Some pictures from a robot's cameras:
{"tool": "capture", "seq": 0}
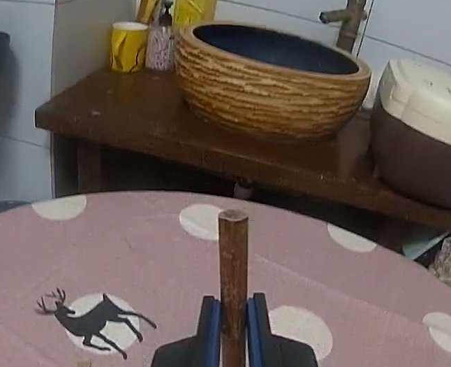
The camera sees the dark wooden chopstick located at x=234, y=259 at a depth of 11.8cm.
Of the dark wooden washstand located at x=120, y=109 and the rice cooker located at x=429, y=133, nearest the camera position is the rice cooker.
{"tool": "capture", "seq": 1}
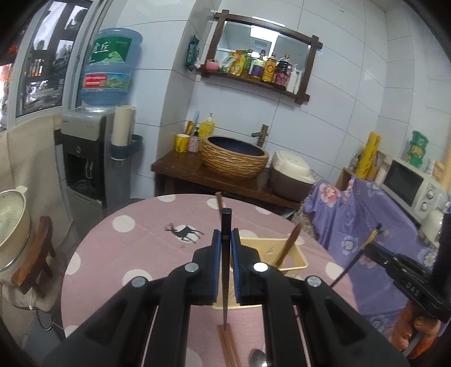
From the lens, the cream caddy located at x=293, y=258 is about 29.4cm away.
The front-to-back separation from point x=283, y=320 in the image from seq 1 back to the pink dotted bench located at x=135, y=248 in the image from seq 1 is 32.5cm.
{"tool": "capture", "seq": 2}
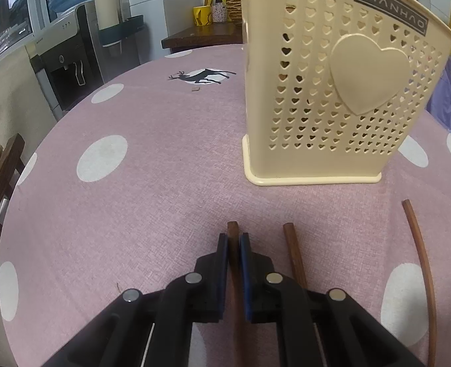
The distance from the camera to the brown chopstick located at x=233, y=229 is 13.3cm.
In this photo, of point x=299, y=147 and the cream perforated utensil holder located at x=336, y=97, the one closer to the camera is the cream perforated utensil holder located at x=336, y=97.
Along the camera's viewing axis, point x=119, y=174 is 17.6cm out.
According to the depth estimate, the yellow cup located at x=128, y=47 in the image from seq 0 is 94.3cm from the camera.
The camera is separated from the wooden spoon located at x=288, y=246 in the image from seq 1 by 30.0cm.
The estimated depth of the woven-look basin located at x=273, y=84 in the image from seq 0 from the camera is 66.8cm.
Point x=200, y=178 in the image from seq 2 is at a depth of 16.6cm.
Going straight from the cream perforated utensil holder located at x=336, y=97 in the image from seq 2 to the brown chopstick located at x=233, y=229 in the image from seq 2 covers 10.5cm.
